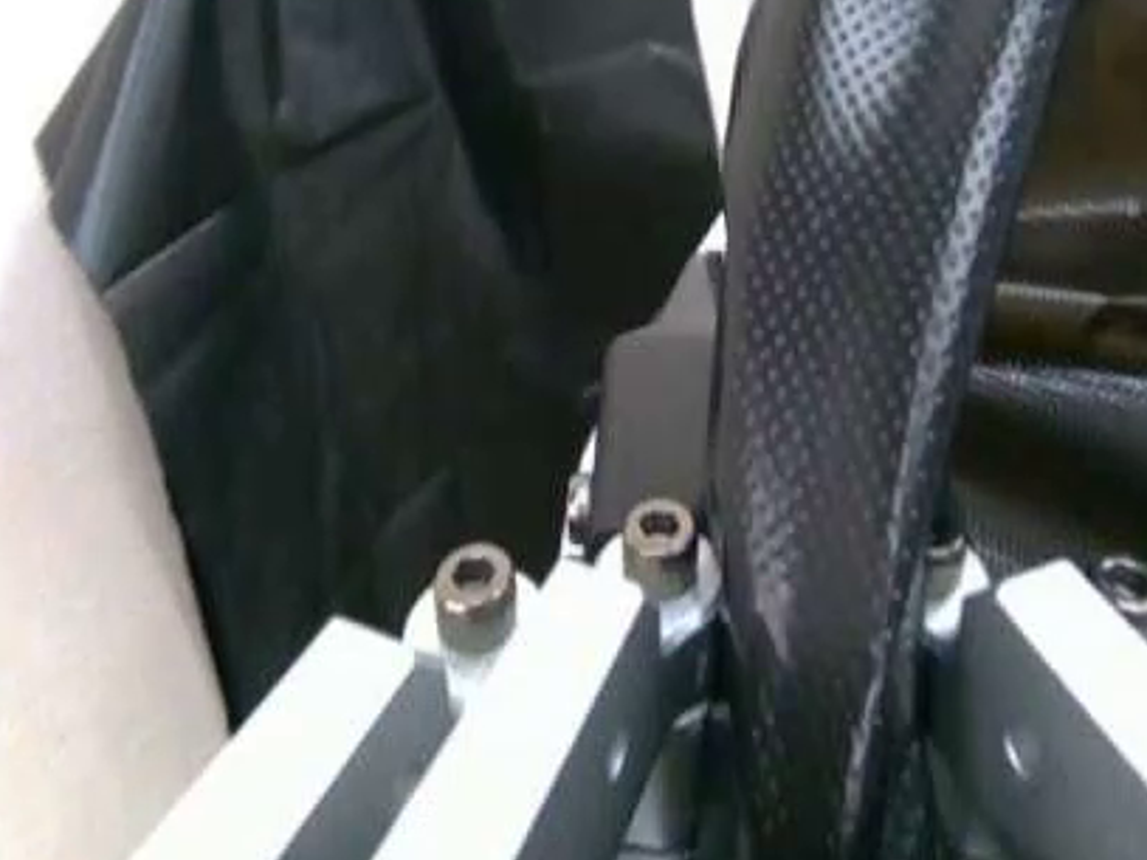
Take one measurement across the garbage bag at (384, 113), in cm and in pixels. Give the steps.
Real span ≈ 25.3 cm
Edges: (62, 229), (689, 5)
Span in the image = √((689 - 62)² + (229 - 5)²) = 666 px
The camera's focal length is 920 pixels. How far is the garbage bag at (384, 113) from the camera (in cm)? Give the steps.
Distance = focal length × real span / span in the image = 920 × 25.3 / 666 = 34.9 cm
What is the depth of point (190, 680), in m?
0.356
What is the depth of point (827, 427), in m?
0.083
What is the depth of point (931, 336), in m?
0.082
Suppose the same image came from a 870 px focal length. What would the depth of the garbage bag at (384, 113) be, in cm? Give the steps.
Distance = focal length × real span / span in the image = 870 × 25.3 / 666 = 33.0 cm
